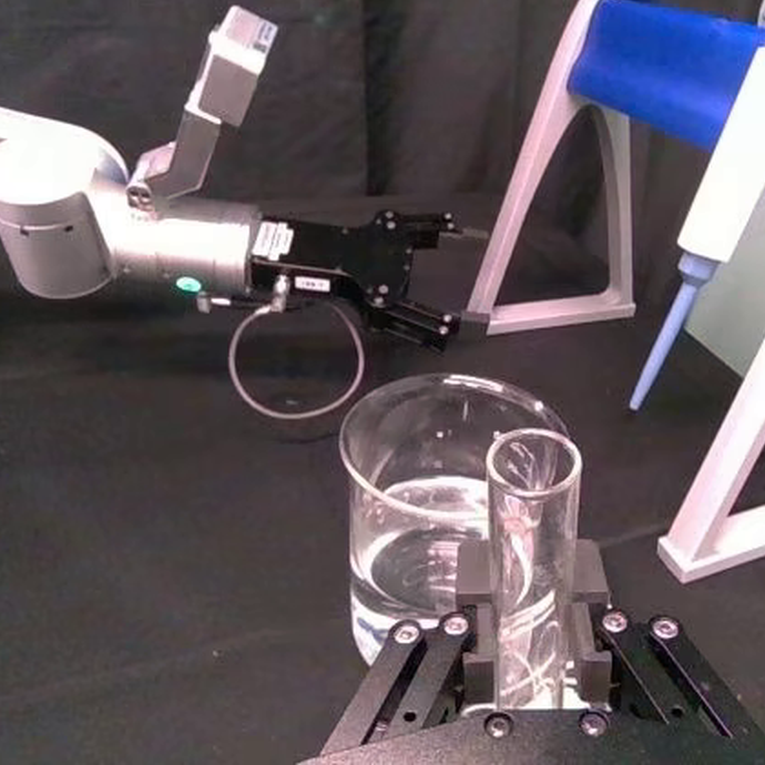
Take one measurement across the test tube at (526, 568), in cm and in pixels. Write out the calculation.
Real span ~ 1.6 cm
Edge pixels: (490, 568), (572, 568)
Span in pixels = 572 - 490 = 82 px
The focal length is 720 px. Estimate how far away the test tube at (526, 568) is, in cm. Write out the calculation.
Distance = focal length * real span / span in pixels = 720 * 1.6 / 82 = 14.0 cm
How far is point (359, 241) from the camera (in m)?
0.458
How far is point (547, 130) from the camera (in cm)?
54.8
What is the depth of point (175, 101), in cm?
78.4
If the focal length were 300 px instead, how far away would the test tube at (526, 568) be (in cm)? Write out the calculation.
Distance = focal length * real span / span in pixels = 300 * 1.6 / 82 = 5.9 cm
